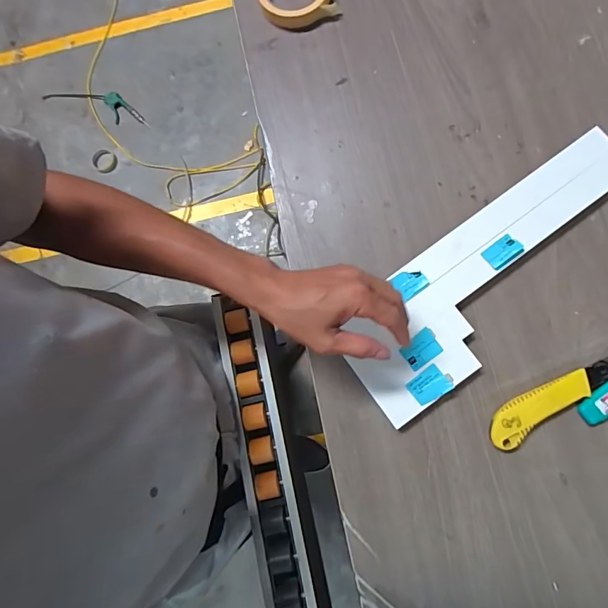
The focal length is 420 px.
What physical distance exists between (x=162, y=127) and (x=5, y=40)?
2.993 ft

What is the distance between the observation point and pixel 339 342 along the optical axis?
0.371 metres

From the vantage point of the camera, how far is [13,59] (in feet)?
5.601

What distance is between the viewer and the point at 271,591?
458 mm

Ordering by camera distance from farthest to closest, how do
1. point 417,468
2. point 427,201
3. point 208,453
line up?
point 427,201 → point 417,468 → point 208,453

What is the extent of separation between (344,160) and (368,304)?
0.792ft

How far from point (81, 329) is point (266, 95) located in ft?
1.322

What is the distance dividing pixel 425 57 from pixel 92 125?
1.509 m

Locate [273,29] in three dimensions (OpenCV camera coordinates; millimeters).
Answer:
(-41, -374, 563)

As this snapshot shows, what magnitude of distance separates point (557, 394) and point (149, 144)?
5.168 feet

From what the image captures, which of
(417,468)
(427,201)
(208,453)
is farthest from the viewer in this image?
(427,201)

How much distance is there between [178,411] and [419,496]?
10.70 inches

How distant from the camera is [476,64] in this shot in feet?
1.683

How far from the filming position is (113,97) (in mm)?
1613

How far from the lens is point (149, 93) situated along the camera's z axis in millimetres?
1615

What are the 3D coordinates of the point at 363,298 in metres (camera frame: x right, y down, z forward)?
(0.052, -0.005, 0.359)

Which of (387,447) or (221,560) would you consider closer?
(387,447)

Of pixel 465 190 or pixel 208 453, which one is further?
pixel 465 190

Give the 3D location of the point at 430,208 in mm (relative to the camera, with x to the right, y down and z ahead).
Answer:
(153, -115, 493)

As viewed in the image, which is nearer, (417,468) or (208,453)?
(208,453)

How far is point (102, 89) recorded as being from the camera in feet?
5.343

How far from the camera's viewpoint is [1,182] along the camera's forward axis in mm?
298

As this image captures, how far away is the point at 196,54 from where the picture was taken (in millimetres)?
1638
